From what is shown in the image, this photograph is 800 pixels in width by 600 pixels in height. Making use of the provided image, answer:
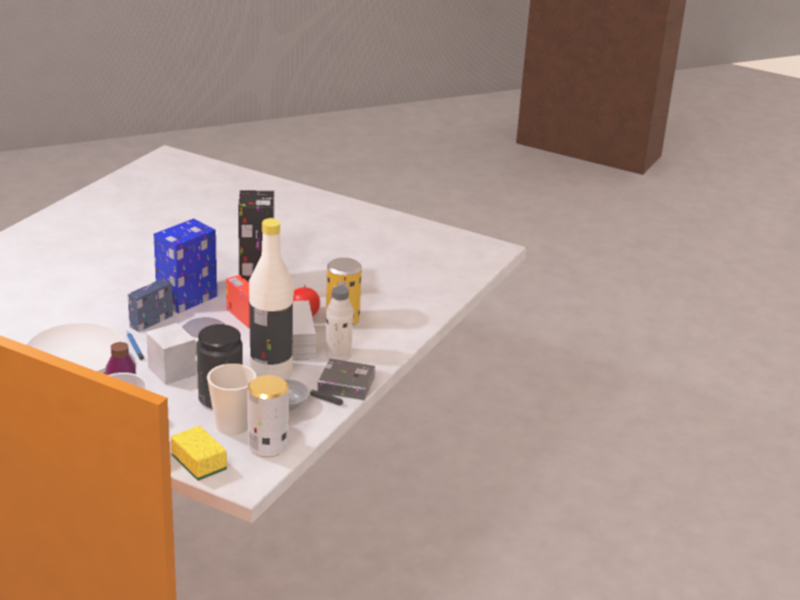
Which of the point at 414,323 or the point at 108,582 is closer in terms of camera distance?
the point at 108,582

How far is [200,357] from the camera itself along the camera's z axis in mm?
2246

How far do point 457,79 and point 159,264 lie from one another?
3.41 m

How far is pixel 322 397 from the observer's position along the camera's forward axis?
232.6 centimetres

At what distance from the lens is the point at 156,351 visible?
7.681ft

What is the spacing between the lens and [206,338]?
224.0cm

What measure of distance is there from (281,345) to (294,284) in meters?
0.37

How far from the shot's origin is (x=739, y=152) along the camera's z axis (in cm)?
541.8

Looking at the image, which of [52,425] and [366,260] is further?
[366,260]

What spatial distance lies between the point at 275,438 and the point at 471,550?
1.16m

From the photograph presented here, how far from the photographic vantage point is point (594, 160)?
17.197 feet

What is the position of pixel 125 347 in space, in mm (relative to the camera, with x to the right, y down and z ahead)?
(-456, 79, 2214)

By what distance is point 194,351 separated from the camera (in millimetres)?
2355

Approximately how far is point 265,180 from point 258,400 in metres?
1.08

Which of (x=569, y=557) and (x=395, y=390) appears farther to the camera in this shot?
(x=395, y=390)

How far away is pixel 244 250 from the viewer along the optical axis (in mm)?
2565

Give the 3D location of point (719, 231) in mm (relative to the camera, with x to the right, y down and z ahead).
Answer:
(1144, -245, 4773)
